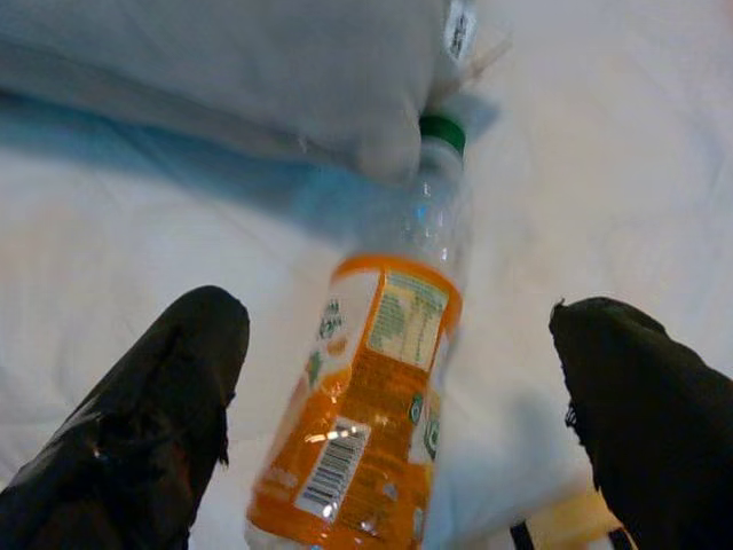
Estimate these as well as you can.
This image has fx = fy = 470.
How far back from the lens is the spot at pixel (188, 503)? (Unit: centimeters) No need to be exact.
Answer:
7
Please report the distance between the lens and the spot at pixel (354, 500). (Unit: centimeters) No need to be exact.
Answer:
14
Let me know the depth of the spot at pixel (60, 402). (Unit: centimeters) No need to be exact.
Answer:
19
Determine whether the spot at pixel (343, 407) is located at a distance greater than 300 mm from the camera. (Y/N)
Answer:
N
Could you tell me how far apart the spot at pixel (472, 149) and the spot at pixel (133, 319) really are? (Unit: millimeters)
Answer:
175
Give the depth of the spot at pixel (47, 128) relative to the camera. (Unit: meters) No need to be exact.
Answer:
0.23
